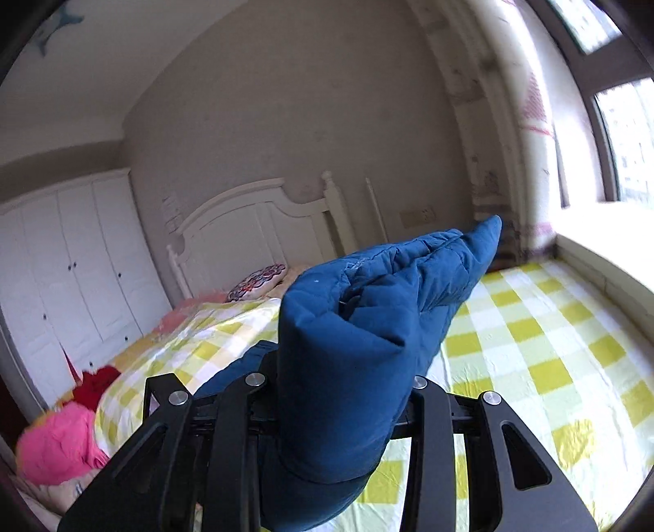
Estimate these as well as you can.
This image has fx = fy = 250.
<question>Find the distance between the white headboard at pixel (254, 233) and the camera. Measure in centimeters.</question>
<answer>147.1cm</answer>
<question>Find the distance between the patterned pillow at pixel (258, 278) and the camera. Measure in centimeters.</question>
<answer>121.4cm</answer>
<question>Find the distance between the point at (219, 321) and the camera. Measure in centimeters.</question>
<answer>65.4cm</answer>
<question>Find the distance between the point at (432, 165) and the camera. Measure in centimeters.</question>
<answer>105.5cm</answer>
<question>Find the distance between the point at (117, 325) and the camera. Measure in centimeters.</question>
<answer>152.2cm</answer>
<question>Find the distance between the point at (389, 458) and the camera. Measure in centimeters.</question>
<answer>21.1cm</answer>
